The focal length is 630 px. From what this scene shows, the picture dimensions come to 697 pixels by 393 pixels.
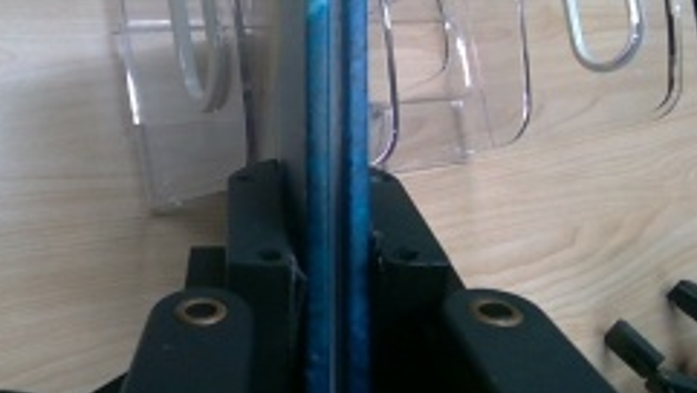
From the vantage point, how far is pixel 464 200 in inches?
17.99

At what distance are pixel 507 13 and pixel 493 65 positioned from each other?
4.6cm

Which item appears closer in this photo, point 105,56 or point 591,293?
point 105,56

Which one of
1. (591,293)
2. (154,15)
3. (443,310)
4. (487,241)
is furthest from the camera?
(591,293)

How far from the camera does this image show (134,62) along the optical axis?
33.4 cm

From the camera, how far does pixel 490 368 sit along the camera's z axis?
0.068 meters

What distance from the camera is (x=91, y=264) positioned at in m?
0.311

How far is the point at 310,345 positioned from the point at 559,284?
454 mm

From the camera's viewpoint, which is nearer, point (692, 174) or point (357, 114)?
point (357, 114)

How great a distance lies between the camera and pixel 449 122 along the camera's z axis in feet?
1.485

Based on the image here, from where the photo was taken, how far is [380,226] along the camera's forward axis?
0.299 ft

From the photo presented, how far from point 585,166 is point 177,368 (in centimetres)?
50.9

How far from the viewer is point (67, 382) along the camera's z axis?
299 millimetres

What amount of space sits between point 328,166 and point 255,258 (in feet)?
0.051

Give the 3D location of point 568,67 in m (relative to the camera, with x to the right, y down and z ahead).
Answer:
(0.170, -0.101, 0.530)

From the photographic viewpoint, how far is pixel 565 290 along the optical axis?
1.663 ft

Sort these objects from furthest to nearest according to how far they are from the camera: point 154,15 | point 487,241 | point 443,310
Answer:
point 487,241 > point 154,15 > point 443,310

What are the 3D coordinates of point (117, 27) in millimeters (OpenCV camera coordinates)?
(-127, -93, 331)

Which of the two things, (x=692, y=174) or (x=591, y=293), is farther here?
(x=692, y=174)

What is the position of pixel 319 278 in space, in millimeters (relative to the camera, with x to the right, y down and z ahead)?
(-4, 11, 83)

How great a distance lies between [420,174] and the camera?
437 mm

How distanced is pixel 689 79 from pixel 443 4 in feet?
0.941

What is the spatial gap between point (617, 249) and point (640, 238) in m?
0.032
